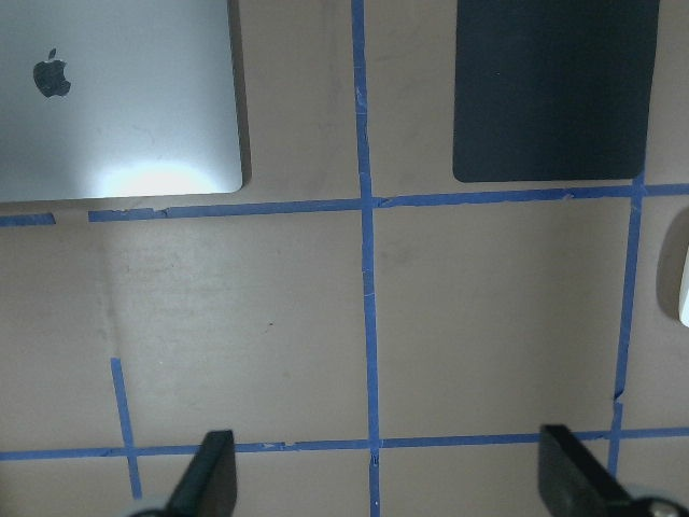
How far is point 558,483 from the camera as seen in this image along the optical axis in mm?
131

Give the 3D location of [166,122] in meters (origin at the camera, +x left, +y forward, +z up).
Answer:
(0.152, 0.423, 0.115)

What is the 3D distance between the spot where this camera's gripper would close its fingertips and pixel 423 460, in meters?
0.377

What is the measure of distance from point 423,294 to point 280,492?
0.834 ft

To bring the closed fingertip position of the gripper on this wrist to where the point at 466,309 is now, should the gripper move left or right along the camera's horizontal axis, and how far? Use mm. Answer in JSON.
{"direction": "right", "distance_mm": 99}

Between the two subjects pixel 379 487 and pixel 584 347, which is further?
pixel 379 487

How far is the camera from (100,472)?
0.510 meters

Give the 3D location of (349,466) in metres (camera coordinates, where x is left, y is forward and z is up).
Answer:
(-0.003, 0.505, -0.210)

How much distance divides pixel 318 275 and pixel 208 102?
175mm

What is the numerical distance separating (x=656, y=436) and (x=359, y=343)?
1.020 feet

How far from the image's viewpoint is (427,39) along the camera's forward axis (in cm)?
41.0

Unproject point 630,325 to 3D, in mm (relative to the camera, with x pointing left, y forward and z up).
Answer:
(-265, 467, -63)

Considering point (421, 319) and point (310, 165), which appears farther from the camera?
point (421, 319)

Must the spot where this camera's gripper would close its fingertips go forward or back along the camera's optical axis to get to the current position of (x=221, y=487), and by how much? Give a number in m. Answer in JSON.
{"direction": "back", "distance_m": 0.030}

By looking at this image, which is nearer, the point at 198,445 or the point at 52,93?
the point at 52,93

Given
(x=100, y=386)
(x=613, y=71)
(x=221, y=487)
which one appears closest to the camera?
(x=221, y=487)

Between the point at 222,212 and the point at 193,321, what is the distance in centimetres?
10.8

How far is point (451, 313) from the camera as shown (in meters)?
0.466

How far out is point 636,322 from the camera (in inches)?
18.34

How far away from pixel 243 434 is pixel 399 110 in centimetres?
34.3

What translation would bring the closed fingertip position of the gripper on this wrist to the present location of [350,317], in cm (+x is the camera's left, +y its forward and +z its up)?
(0.8, 30.8, 0.3)

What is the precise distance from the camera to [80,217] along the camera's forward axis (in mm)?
449

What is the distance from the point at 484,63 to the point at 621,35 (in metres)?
0.112

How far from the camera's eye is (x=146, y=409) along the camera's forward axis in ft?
1.617

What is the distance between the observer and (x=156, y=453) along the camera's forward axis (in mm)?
505

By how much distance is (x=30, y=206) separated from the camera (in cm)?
44.7

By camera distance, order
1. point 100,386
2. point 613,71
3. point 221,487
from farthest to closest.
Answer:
1. point 100,386
2. point 613,71
3. point 221,487
